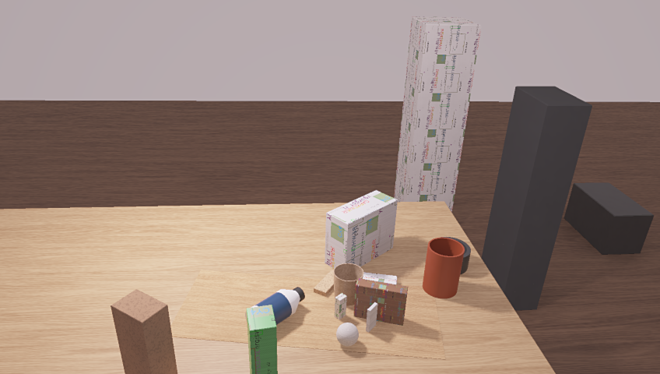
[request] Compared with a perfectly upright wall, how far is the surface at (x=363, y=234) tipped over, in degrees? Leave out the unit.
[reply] 0
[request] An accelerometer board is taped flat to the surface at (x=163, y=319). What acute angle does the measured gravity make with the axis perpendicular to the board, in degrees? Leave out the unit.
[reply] 90
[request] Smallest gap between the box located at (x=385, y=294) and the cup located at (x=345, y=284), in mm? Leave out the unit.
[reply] 10
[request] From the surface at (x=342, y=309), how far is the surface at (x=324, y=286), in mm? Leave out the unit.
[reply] 97
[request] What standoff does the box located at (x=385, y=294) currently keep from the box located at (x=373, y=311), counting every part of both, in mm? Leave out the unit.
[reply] 10
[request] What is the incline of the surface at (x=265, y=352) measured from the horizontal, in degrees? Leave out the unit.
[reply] 90
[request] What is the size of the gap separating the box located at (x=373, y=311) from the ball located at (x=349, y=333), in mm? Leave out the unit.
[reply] 29
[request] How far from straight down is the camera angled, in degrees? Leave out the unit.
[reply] 64
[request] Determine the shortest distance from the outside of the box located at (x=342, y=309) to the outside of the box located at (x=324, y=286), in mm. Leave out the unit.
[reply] 58
